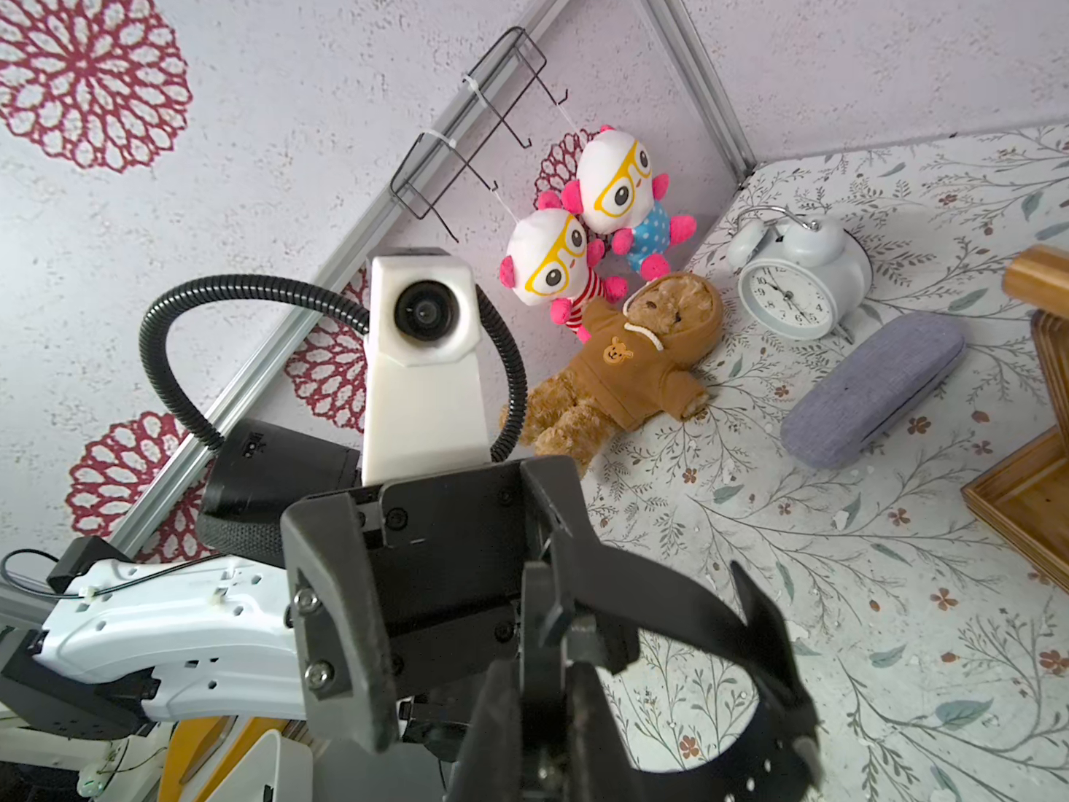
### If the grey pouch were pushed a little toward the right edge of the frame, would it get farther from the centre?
yes

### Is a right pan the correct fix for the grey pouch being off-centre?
yes

